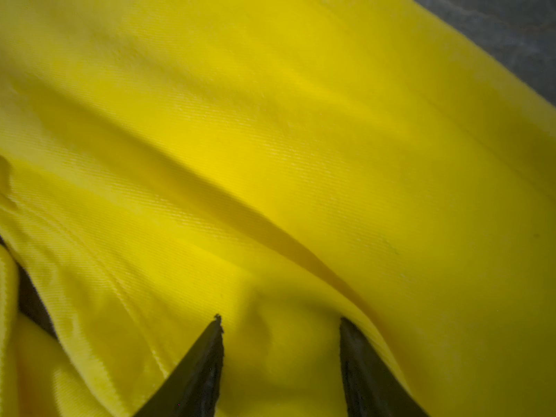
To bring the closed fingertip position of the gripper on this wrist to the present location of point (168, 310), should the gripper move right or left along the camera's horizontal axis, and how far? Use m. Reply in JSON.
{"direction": "left", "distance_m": 0.051}

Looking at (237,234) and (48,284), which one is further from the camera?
(48,284)

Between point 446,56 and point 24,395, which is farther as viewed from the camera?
point 24,395

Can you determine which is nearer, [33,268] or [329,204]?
[329,204]

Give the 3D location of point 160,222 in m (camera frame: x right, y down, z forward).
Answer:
(-0.052, 0.006, 0.103)

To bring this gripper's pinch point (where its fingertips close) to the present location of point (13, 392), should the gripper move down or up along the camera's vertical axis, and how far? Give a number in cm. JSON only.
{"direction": "down", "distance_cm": 3.6}

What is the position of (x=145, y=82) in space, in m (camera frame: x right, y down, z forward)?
(-0.061, -0.054, 0.106)

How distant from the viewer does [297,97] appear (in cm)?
9.5

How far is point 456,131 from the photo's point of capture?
0.289ft

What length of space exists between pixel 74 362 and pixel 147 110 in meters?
0.114

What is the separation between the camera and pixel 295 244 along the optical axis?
98mm

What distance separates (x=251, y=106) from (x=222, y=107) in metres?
0.012

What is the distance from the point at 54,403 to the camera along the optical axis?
0.117 m

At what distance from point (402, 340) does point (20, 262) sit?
0.623 ft

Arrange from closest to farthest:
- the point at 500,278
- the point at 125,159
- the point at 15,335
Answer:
1. the point at 500,278
2. the point at 125,159
3. the point at 15,335

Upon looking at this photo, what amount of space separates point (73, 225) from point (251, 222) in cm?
9.3

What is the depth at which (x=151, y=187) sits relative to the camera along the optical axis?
102mm

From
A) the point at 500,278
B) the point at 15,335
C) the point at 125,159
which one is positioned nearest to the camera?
the point at 500,278

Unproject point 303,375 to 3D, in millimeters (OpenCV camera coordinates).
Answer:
(10, 63, 97)

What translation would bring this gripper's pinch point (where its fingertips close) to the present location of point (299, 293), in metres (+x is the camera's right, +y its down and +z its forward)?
(0.008, -0.017, 0.000)

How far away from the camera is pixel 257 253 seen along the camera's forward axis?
3.78 inches

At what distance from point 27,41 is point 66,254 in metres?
0.107

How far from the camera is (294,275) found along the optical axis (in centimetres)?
9.4

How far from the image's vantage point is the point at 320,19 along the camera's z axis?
0.309ft

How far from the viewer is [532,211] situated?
8.3 cm

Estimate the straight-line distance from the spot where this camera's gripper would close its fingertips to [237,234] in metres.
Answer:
0.043

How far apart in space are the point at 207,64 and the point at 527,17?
0.411ft
